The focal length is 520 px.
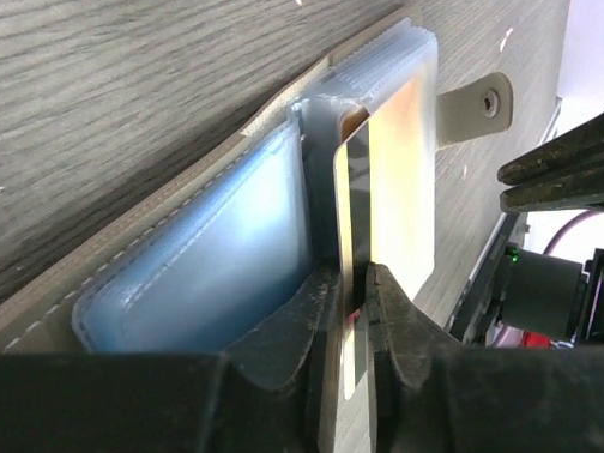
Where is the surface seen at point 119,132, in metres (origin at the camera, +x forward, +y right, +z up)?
(0.088, -0.029, 0.015)

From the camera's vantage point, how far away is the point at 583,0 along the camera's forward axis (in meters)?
0.51

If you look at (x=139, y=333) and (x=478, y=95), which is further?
(x=478, y=95)

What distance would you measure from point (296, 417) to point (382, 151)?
0.09m

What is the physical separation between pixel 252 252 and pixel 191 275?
1.7 centimetres

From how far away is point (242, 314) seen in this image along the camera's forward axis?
110 millimetres

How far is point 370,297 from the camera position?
0.386ft

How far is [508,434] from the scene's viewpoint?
0.03 metres

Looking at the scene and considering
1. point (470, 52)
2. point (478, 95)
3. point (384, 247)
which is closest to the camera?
point (384, 247)

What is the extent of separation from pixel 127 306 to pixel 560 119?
2.116ft

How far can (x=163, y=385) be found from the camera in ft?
0.11

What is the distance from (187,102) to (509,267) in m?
0.34

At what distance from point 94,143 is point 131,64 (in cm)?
1.4

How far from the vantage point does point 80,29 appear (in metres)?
0.08

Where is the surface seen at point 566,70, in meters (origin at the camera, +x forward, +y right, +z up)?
(0.565, 0.307, 0.182)

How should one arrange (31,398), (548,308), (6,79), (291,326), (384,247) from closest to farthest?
1. (31,398)
2. (6,79)
3. (291,326)
4. (384,247)
5. (548,308)

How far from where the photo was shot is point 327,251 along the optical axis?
131mm

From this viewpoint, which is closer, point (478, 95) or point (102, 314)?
point (102, 314)

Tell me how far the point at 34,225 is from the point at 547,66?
1.584ft

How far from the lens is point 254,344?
8.7cm

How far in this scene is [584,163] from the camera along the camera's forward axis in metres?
0.14

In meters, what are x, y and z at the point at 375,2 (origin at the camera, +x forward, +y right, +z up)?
(0.151, 0.022, 0.067)

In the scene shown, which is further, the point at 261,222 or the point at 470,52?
the point at 470,52
